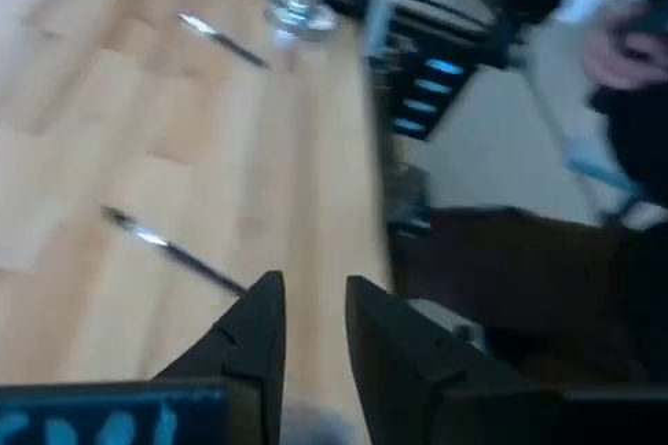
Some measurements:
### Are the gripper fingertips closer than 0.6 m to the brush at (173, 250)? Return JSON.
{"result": true}

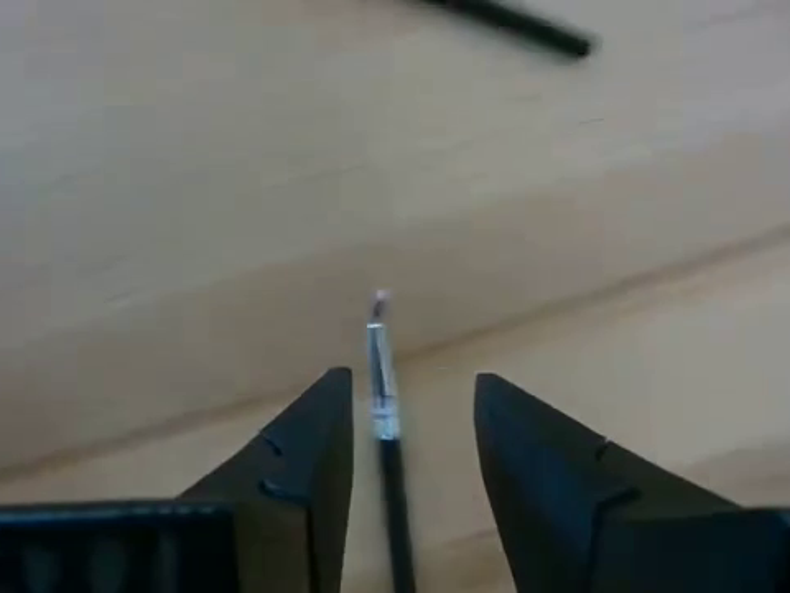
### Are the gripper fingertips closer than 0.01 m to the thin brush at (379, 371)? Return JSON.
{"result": false}

